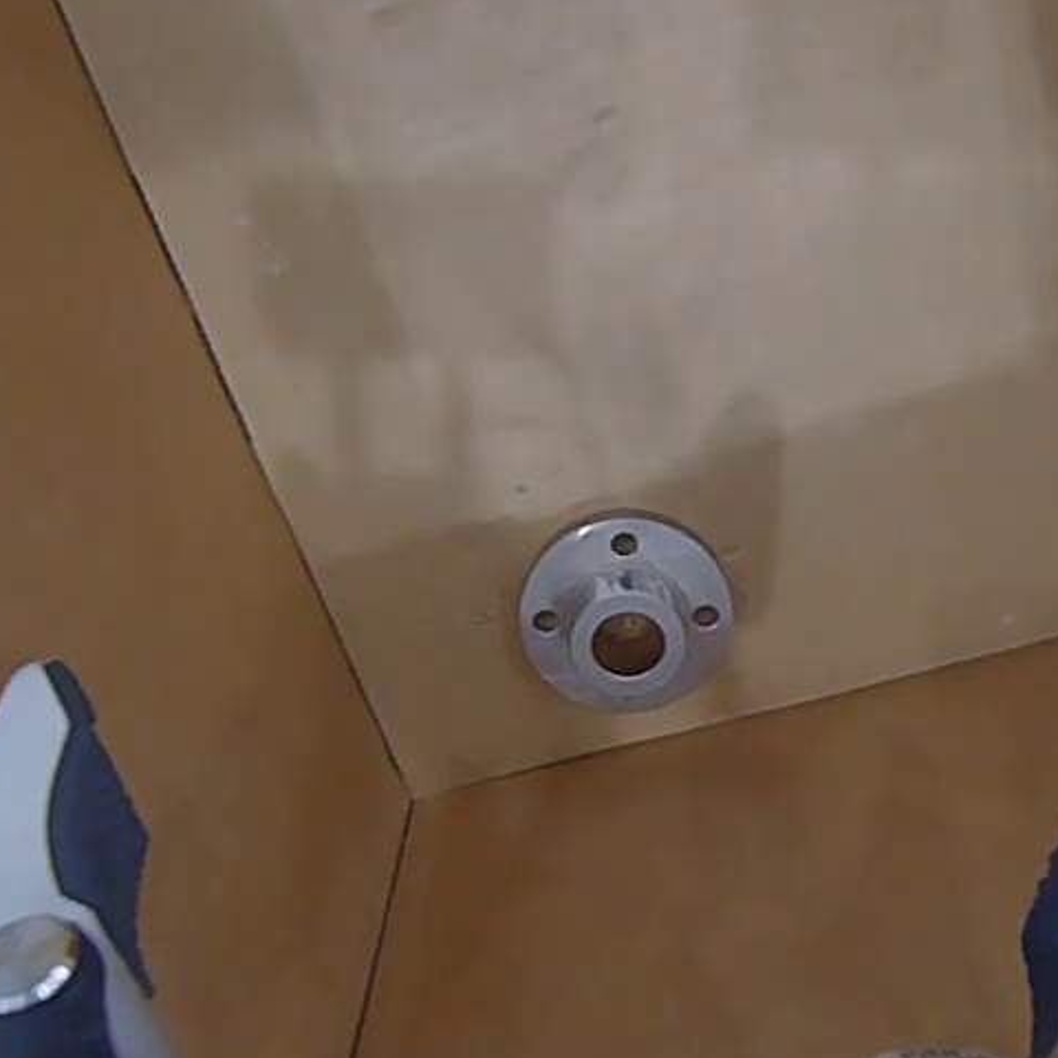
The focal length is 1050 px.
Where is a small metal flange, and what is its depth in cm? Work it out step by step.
Pixel: (627, 602)
Edges: (519, 612), (732, 612)
Size in the image = 732 - 519 = 213 px
True size: about 5.6 cm
Distance from the camera = focal length * true size / size in the image = 1050 * 5.6 / 213 = 27.6 cm
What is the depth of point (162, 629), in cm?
19.6
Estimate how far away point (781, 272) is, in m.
0.247
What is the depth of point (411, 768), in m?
0.300
